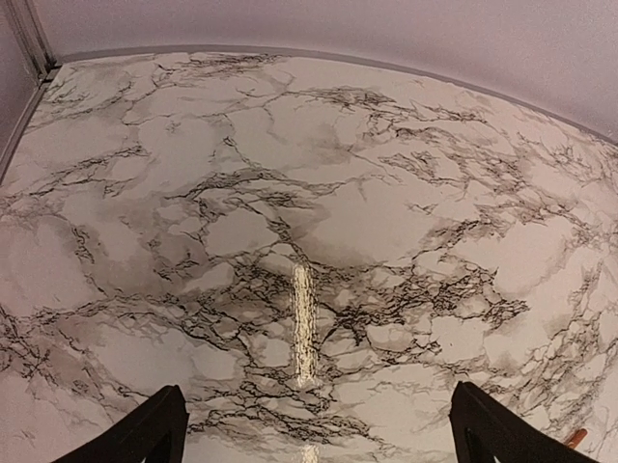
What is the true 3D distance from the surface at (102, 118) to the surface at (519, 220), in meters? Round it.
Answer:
0.47 meters
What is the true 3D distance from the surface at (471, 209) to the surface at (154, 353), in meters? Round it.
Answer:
0.32 meters
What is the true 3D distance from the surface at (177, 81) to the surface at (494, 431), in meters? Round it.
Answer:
0.39 meters
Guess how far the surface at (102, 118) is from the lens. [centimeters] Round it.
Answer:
28 centimeters
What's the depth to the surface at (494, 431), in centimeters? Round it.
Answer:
6 centimeters
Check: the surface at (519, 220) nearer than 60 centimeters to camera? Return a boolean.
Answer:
true
